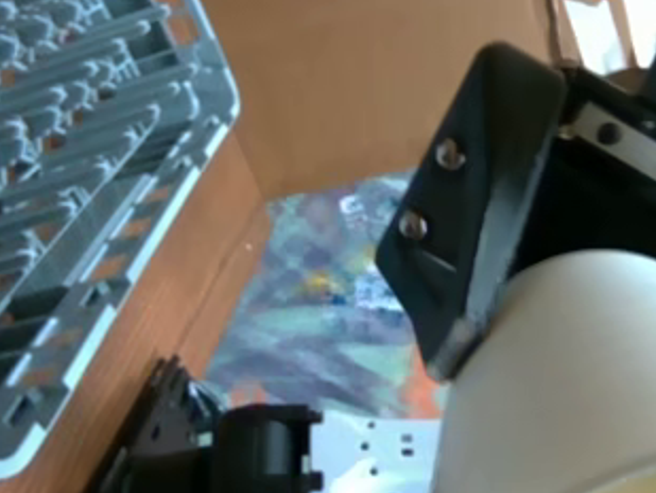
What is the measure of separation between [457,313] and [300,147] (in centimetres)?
84.1

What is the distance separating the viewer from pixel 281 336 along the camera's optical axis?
1.103 meters

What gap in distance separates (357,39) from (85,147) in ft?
1.348

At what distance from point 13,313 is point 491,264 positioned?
1.346 ft

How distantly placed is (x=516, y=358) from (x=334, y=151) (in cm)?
85.7

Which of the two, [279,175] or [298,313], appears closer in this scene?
[279,175]

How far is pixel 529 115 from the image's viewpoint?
145 millimetres

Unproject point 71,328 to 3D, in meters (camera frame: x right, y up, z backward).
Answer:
(-0.147, -0.048, -0.423)

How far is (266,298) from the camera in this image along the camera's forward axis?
107.3cm

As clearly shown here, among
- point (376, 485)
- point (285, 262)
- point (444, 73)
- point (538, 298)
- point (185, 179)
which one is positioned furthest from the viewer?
point (285, 262)

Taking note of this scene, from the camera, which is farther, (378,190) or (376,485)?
(378,190)

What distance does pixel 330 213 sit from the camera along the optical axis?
98.4cm

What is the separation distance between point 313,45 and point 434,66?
15.2 cm

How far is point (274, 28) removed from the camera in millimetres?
877

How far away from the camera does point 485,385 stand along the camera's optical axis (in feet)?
0.307

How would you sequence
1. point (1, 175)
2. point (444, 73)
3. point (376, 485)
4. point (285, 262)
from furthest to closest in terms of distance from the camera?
1. point (285, 262)
2. point (444, 73)
3. point (1, 175)
4. point (376, 485)

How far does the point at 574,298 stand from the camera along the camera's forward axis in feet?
0.329

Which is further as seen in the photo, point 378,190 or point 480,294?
point 378,190

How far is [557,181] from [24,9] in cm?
49.7

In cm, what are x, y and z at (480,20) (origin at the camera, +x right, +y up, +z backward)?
(18.6, 27.2, -82.8)

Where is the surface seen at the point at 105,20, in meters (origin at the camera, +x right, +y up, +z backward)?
(-0.195, 0.201, -0.660)

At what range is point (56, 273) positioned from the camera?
1.585ft

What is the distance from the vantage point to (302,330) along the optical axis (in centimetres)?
109.2
